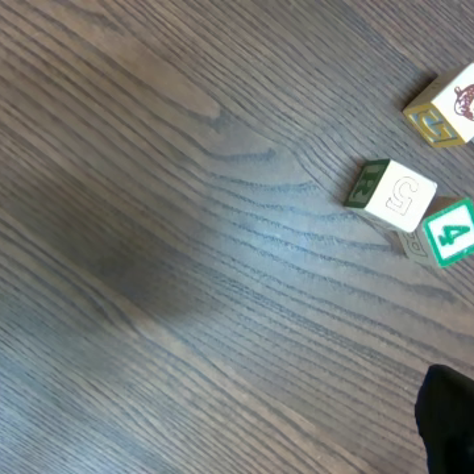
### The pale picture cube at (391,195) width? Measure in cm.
3.9 cm

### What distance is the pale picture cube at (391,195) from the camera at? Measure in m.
0.225 m

